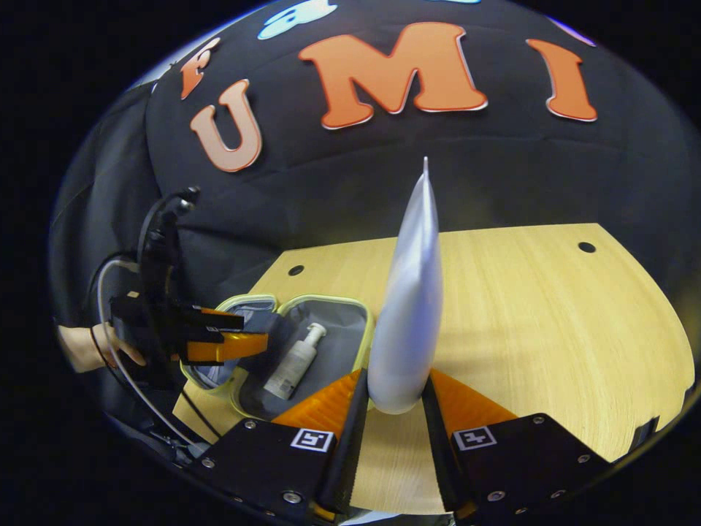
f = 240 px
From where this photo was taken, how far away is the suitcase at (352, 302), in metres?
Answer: It's roughly 0.437 m from the lens.
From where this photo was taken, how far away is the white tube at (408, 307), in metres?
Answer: It's roughly 0.086 m from the lens.
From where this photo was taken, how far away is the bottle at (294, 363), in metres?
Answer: It's roughly 0.393 m from the lens.
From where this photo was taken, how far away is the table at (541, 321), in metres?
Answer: It's roughly 0.299 m from the lens.
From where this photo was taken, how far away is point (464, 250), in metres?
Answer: It's roughly 0.539 m from the lens.
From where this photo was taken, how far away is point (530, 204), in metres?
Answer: It's roughly 0.468 m from the lens.
